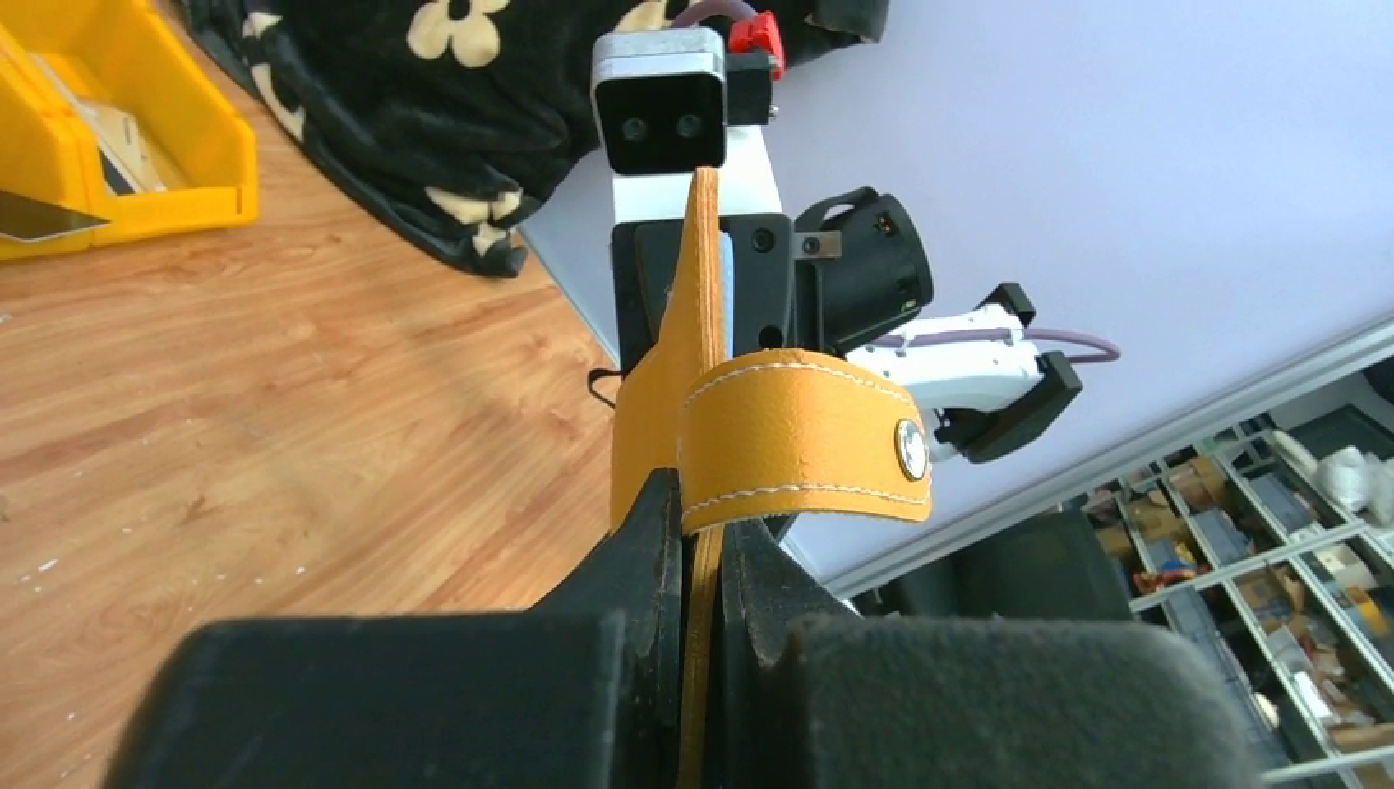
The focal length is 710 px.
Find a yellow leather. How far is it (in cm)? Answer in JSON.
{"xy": [791, 418], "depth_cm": 9.2}
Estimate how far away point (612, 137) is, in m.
0.234
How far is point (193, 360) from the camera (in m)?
0.475
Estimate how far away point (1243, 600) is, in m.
4.439
